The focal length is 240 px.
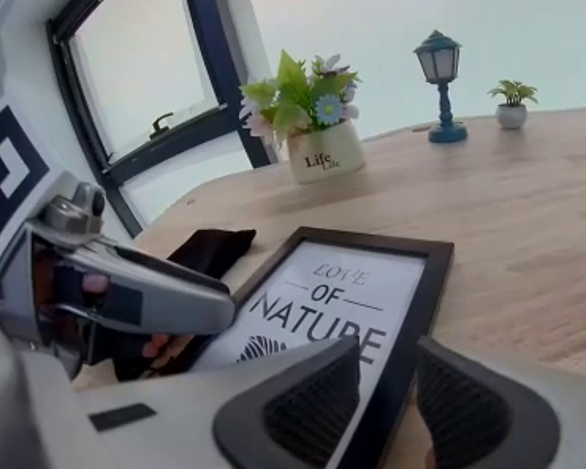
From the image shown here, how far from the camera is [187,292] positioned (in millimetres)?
139

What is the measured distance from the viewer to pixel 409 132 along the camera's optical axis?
0.45 meters

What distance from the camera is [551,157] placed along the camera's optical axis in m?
0.17

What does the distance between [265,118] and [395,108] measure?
60.1 cm

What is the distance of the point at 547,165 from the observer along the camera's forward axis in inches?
6.65

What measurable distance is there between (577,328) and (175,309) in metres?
0.22

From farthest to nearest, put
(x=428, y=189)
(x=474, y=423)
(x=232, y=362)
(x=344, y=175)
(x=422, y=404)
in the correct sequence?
(x=344, y=175)
(x=428, y=189)
(x=232, y=362)
(x=422, y=404)
(x=474, y=423)

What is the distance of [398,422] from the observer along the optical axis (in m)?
0.09

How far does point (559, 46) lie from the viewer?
347 millimetres

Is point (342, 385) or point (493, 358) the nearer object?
point (493, 358)

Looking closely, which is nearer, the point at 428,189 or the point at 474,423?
the point at 474,423

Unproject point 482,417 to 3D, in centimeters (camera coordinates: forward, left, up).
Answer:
(4.8, -5.2, -6.0)

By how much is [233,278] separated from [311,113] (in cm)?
22.7

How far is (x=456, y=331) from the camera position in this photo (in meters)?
0.11

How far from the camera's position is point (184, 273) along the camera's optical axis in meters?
0.16

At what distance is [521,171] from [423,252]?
19.1 cm

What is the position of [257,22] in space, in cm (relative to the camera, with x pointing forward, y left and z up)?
(69.7, 18.2, 71.7)

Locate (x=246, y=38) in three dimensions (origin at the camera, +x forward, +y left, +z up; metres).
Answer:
(0.738, 0.216, 0.675)

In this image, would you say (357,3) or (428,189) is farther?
(357,3)

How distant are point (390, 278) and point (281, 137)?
0.27 meters

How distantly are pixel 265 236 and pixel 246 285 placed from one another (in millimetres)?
92

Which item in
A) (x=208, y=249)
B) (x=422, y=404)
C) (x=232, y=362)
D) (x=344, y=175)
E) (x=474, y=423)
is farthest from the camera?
(x=344, y=175)

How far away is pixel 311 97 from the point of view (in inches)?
11.76
